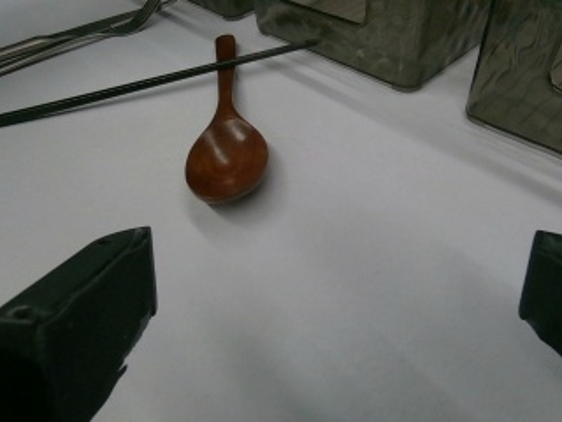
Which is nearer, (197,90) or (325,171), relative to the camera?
(325,171)

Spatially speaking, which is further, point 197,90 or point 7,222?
point 197,90

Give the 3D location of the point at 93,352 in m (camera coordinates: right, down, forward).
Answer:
(-0.031, 0.023, 0.064)

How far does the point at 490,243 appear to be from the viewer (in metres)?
0.149

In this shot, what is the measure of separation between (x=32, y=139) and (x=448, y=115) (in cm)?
25.2

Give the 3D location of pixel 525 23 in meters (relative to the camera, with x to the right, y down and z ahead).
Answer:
(0.106, -0.081, 0.159)

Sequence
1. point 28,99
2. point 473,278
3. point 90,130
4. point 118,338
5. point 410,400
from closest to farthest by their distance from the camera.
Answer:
point 118,338
point 410,400
point 473,278
point 90,130
point 28,99

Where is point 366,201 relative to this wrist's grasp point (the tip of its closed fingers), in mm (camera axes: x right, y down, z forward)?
(25, -11, 61)

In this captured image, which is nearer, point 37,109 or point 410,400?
point 410,400

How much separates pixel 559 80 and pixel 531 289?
0.136 m

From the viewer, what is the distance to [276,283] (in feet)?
0.500

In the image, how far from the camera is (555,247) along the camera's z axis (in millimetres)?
72

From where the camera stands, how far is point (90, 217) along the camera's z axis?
7.60 inches

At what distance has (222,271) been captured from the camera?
16.0cm

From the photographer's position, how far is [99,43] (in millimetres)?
331

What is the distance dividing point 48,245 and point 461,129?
0.212m

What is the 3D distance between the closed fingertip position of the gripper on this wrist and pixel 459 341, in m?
0.062

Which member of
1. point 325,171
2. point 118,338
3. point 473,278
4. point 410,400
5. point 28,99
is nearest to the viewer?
point 118,338

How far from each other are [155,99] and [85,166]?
0.220 feet

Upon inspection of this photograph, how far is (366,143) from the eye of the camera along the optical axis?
19.9cm

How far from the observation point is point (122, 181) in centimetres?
20.7

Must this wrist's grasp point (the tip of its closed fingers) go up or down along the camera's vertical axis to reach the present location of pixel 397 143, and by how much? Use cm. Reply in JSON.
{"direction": "up", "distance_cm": 4.2}

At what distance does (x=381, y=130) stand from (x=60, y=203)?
0.173 metres

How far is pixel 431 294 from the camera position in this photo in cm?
13.9

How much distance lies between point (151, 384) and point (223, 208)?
8.1 centimetres

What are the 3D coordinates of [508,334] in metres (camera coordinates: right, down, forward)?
(0.077, 0.042, 0.125)

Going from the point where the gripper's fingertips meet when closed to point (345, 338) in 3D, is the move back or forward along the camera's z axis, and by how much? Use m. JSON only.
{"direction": "forward", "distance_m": 0.022}
